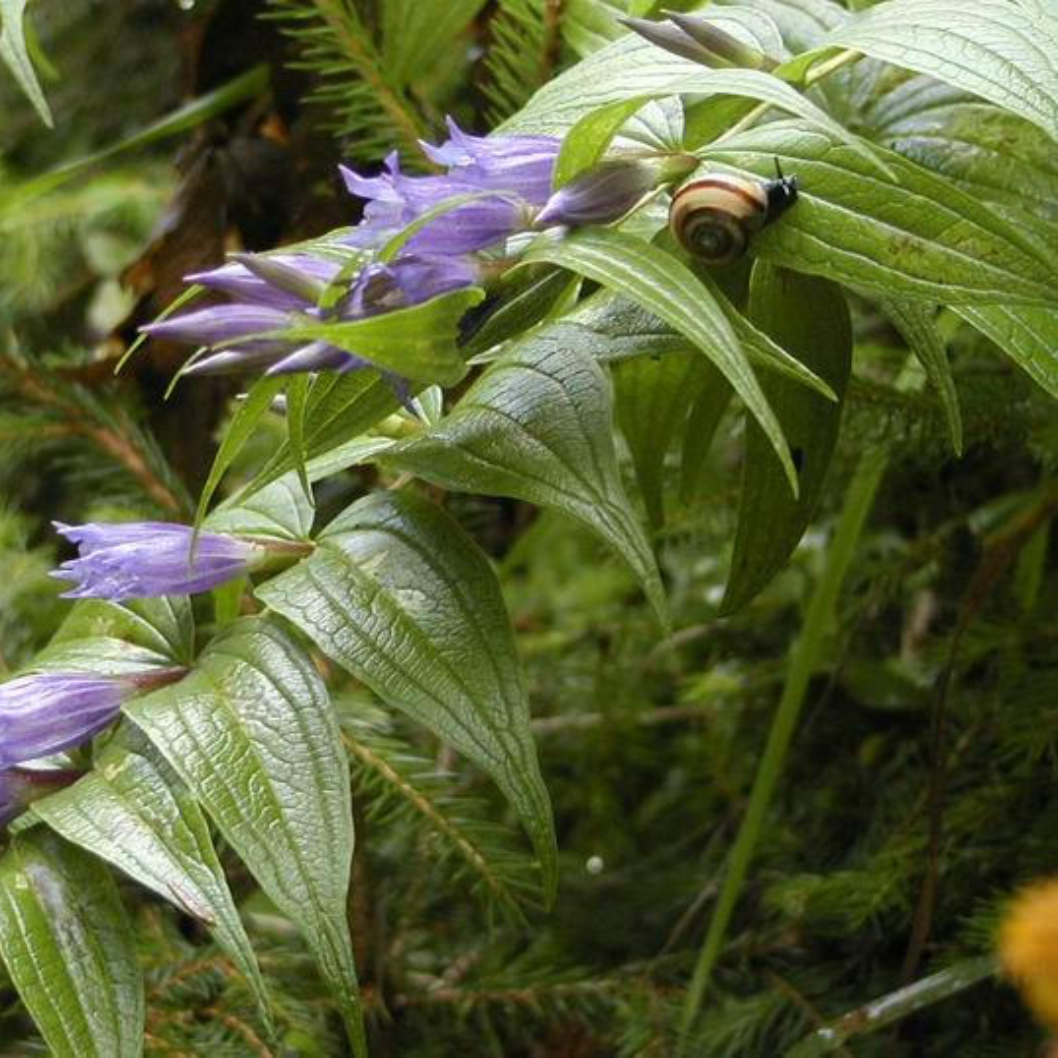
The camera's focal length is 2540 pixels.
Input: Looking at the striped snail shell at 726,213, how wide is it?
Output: 1.3 cm
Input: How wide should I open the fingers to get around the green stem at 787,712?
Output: 0.4 cm
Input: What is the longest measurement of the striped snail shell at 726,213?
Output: 2.1 cm
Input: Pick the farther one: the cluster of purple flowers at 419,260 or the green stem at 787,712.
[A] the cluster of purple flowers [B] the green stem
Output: [B] the green stem
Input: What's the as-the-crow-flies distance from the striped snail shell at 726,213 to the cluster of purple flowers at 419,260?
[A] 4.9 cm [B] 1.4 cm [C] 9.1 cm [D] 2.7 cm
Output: [A] 4.9 cm
